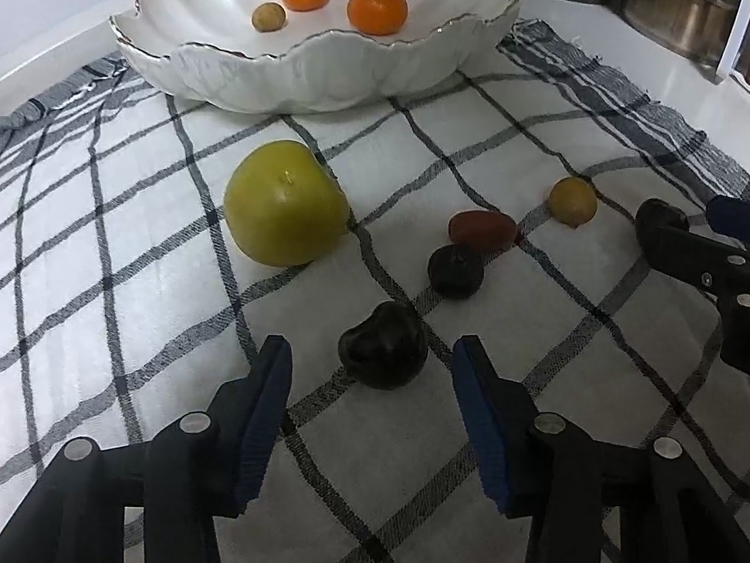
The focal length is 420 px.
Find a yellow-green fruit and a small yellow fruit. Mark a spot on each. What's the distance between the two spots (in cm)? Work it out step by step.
Yellow-green fruit: pixel (284, 208), depth ≈ 14.1 cm
Small yellow fruit: pixel (572, 199), depth ≈ 17.1 cm
Offset in the image plane ≈ 12.1 cm
Depth offset = 17.1 - 14.1 = 3.0 cm
Straight-line distance = √(offset in the image plane² + depth offset²) = √(12.1² + 3.0²) = 12.5 cm
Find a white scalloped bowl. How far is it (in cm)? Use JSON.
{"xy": [288, 74], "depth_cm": 17.3}
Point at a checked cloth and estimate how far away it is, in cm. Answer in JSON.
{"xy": [59, 284], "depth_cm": 16.4}
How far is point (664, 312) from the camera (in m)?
0.148
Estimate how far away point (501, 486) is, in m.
0.065
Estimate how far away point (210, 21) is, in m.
0.301
